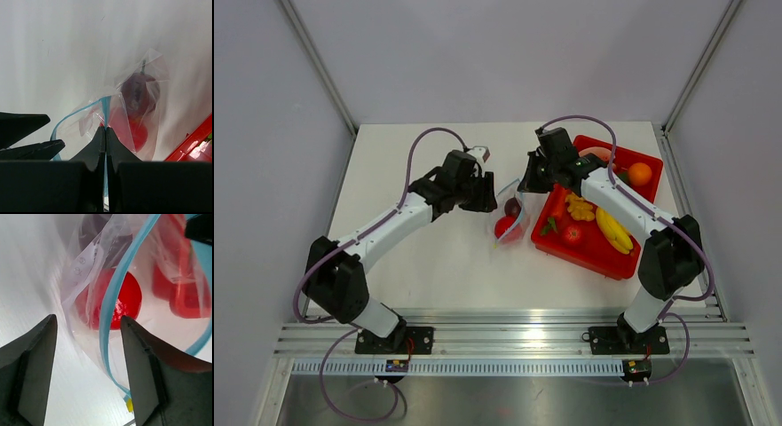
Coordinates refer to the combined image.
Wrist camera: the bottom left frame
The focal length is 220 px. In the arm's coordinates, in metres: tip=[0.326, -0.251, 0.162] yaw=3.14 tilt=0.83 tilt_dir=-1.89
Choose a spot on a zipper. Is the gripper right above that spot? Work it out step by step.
Zipper: pixel (208, 268)
Where the gripper would land: (54, 297)
Offset right in the image ≈ 0.083 m
Offset up in the image ≈ 0.036 m
Image right, in the arm's axes = (cos(yaw), sin(yaw)) = (cos(3.14), sin(3.14)) = (-1.000, 0.002)
Image up, in the arm's axes = (-sin(yaw), cos(yaw)) = (-0.002, -1.000)
Move = offset right × image right + offset up × image up = 0.083 × (-1.000, 0.002) + 0.036 × (-0.002, -1.000) = (-0.083, -0.036) m
New position = tip + move = (0.326, -0.251) + (-0.083, -0.036) = (0.243, -0.287) m
Distance to move = √((-0.083)² + (-0.036)²) = 0.090 m
Lined up (within 0.02 m)? 0.090 ≥ 0.02, so no
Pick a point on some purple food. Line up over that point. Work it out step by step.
Purple food: pixel (95, 222)
Where the gripper would land: (54, 297)
Offset right in the image ≈ 0.055 m
Offset up in the image ≈ 0.100 m
Image right, in the arm's axes = (cos(yaw), sin(yaw)) = (cos(3.14), sin(3.14)) = (-1.000, 0.002)
Image up, in the arm's axes = (-sin(yaw), cos(yaw)) = (-0.002, -1.000)
Move = offset right × image right + offset up × image up = 0.055 × (-1.000, 0.002) + 0.100 × (-0.002, -1.000) = (-0.055, -0.100) m
New position = tip + move = (0.326, -0.251) + (-0.055, -0.100) = (0.271, -0.351) m
Distance to move = √((-0.055)² + (-0.100)²) = 0.114 m
Lined up before moving (within 0.02 m)? 0.114 ≥ 0.02, so no
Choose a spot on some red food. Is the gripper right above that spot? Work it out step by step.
Red food: pixel (124, 297)
Where the gripper would land: (54, 297)
Offset right in the image ≈ 0.062 m
Offset up in the image ≈ 0.007 m
Image right, in the arm's axes = (cos(yaw), sin(yaw)) = (cos(3.14), sin(3.14)) = (-1.000, 0.002)
Image up, in the arm's axes = (-sin(yaw), cos(yaw)) = (-0.002, -1.000)
Move = offset right × image right + offset up × image up = 0.062 × (-1.000, 0.002) + 0.007 × (-0.002, -1.000) = (-0.062, -0.007) m
New position = tip + move = (0.326, -0.251) + (-0.062, -0.007) = (0.264, -0.258) m
Distance to move = √((-0.062)² + (-0.007)²) = 0.062 m
Lined up (within 0.02 m)? 0.062 ≥ 0.02, so no
